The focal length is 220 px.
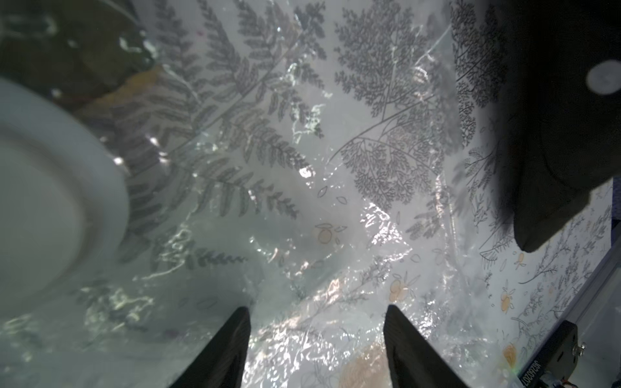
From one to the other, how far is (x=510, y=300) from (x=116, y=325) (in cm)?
28.8

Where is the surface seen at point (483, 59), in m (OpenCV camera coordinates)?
(0.112, -0.082, 0.144)

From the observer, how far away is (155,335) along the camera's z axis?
0.083 meters

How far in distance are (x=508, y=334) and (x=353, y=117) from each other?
25.6 centimetres

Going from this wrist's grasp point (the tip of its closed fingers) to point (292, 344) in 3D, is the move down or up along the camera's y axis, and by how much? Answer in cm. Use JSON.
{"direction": "down", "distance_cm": 2.1}

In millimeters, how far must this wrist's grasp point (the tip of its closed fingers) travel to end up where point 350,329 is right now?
42

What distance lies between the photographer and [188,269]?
0.085 metres

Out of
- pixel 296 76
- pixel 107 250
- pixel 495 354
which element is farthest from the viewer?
pixel 495 354

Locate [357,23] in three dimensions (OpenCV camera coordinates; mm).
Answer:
(21, -75, 103)

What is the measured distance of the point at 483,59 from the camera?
0.144m

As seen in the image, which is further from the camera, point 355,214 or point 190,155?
point 355,214

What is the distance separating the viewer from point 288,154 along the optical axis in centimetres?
9.6

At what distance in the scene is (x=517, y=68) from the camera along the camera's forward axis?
0.528 feet

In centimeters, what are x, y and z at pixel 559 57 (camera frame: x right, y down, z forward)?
(13.7, -7.1, 12.1)

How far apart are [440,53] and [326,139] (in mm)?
89

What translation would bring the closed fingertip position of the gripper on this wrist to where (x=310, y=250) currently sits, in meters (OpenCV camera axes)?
(-0.002, -0.024, 0.012)

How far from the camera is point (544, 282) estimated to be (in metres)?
0.228

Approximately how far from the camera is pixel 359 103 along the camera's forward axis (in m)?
0.109

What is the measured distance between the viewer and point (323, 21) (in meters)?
0.096

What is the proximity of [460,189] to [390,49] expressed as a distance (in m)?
0.099

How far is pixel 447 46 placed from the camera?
0.129m

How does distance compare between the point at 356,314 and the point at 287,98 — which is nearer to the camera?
the point at 287,98

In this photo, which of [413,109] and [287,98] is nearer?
[287,98]

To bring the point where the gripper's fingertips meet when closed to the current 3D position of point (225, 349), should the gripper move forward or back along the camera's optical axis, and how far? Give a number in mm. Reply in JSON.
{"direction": "back", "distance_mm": 24}

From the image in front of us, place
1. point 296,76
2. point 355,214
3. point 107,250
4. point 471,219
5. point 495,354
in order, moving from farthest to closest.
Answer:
point 495,354 → point 471,219 → point 355,214 → point 296,76 → point 107,250

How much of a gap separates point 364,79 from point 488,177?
0.125 metres

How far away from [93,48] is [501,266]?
10.91 inches
